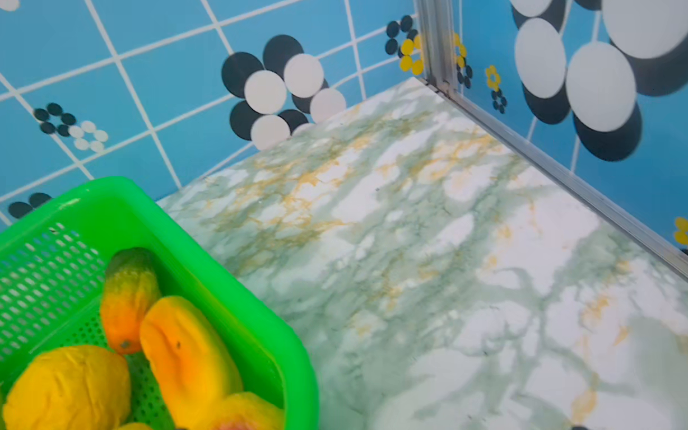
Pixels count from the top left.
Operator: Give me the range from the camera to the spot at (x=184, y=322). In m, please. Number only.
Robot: 0.298
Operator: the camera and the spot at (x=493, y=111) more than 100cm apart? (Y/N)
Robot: N.
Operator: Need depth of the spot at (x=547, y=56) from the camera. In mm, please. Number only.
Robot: 377
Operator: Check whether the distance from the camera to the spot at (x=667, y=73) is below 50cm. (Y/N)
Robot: Y.
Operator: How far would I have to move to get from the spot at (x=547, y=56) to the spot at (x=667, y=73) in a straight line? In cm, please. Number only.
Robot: 12.5
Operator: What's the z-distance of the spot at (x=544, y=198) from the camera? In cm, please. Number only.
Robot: 33.4
